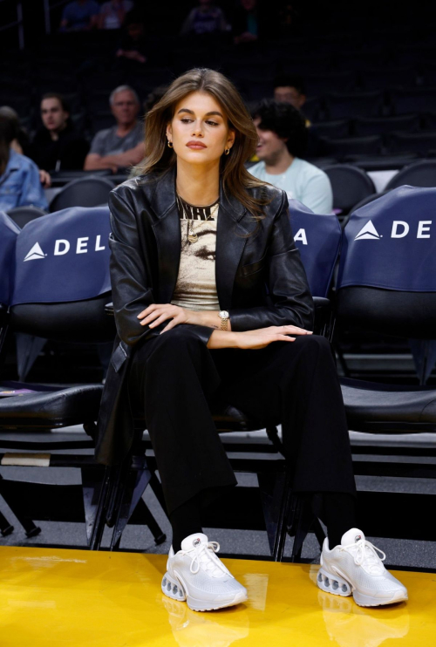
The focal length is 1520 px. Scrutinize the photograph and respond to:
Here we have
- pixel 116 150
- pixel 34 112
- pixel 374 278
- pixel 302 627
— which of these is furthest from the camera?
pixel 34 112

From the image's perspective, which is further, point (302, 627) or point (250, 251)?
point (250, 251)

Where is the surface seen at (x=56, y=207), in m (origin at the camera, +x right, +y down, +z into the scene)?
(-0.81, -0.58, 7.65)

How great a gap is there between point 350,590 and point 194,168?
1.24m

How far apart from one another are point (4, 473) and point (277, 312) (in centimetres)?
254

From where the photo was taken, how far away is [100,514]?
370 cm

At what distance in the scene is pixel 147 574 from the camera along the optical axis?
11.0ft

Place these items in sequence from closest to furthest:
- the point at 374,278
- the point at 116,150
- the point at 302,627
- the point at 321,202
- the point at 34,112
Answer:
the point at 302,627, the point at 374,278, the point at 321,202, the point at 116,150, the point at 34,112

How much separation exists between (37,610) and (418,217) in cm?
194

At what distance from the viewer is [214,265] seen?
12.3 ft

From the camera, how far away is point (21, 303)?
4.79 m

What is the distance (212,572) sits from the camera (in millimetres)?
2934

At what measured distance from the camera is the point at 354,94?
41.1 ft

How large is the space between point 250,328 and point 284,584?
2.27 ft

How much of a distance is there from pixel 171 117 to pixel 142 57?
11664 mm

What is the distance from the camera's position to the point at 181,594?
10.0 feet

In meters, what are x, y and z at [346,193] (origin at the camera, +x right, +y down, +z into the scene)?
(0.63, -0.63, 7.41)

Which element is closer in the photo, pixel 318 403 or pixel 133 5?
pixel 318 403

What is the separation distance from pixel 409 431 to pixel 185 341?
58cm

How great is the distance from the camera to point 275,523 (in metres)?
3.53

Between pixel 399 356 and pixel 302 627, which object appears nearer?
pixel 302 627

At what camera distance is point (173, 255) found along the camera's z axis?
146 inches

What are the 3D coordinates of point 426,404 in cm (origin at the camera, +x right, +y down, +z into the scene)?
(46, 18, 335)
